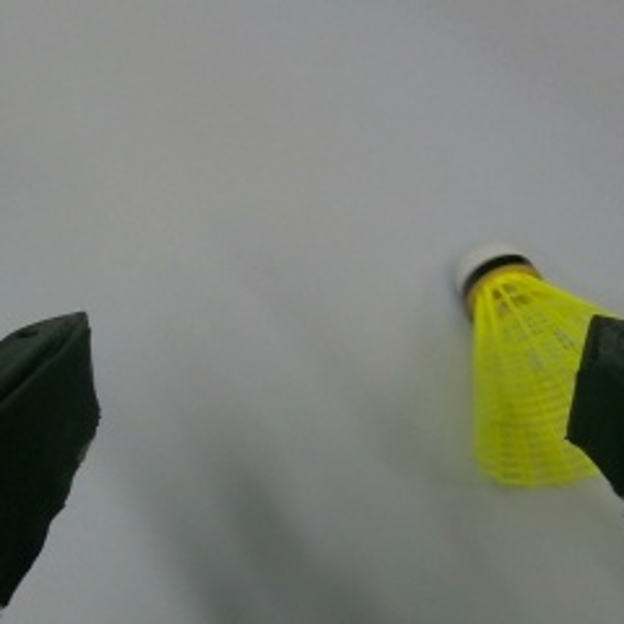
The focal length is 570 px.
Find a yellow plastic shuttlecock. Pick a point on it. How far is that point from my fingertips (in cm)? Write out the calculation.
Where the fingertips would meet: at (318, 355), depth ≈ 11.2 cm
Yellow plastic shuttlecock: at (529, 318), depth ≈ 18.6 cm
Ahead = object depth - fingertip depth = 18.6 - 11.2 = 7.4 cm
Right of the fingertips ≈ 7.5 cm
Down from the fingertips ≈ -0.7 cm
Total distance = sqrt(ahead^2 + right^2 + down^2) = sqrt(7.4^2 + 7.5^2 + (-0.7)^2) = 10.6 cm
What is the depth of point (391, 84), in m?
0.28
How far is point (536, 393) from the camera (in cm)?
18.0
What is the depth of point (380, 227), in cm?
23.3
